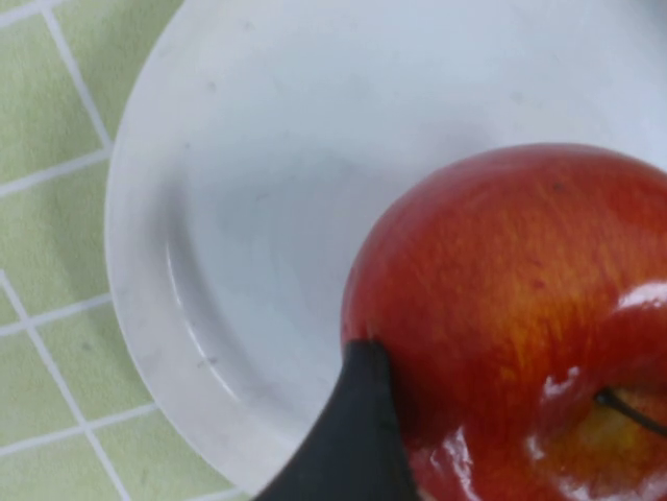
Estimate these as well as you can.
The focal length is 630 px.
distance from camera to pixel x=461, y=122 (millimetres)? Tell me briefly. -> Pixel x=461, y=122 lies at roughly 170 millimetres from the camera.
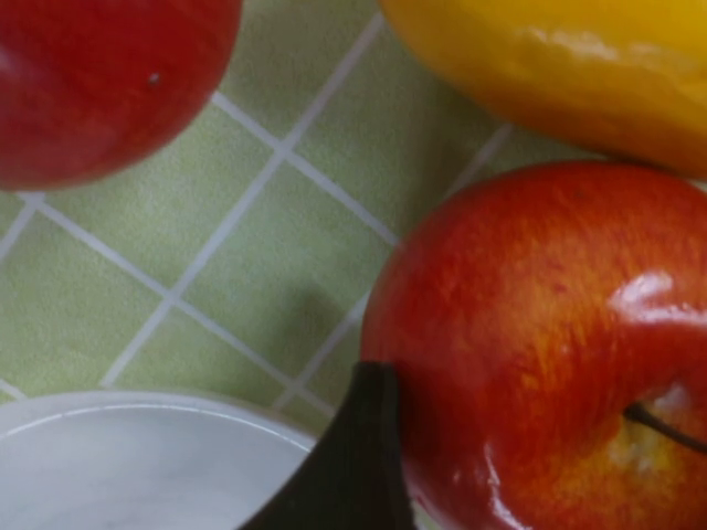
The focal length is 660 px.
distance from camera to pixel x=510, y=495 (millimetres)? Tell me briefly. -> Pixel x=510, y=495 lies at roughly 103 millimetres from the camera.
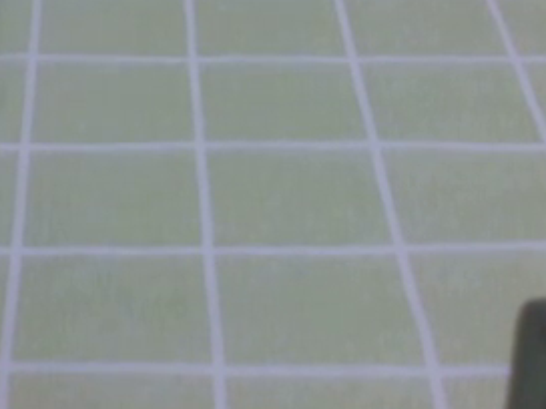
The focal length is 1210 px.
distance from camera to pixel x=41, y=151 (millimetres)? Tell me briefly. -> Pixel x=41, y=151 lies at roughly 331 millimetres from the camera.
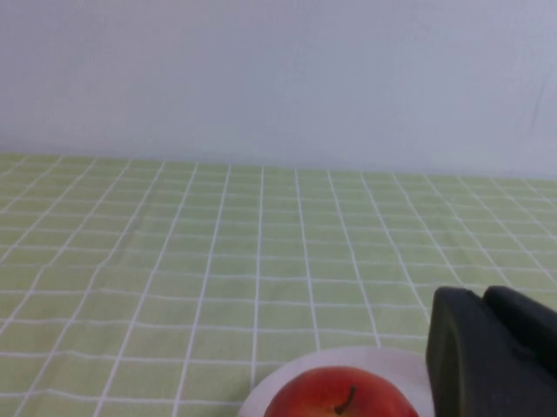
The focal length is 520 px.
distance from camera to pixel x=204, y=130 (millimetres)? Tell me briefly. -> Pixel x=204, y=130 lies at roughly 755 millimetres from the camera.
